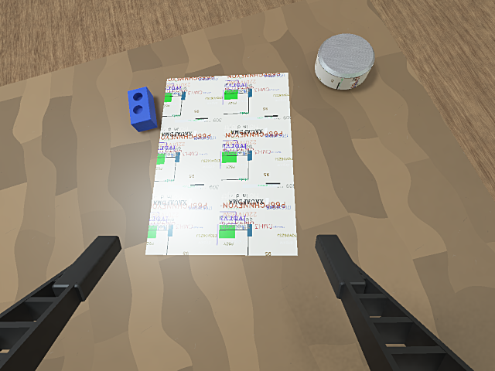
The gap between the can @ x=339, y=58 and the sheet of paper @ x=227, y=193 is 4.4cm.
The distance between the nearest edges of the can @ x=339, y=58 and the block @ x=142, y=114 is 27.4cm.
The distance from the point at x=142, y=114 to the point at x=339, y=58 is 31.5cm.
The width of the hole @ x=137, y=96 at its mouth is 1.6cm.
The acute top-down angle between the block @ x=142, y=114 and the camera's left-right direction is 77°.
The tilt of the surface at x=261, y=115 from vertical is 90°.
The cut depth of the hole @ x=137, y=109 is 0.8cm.
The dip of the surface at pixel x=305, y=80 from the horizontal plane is 0°.
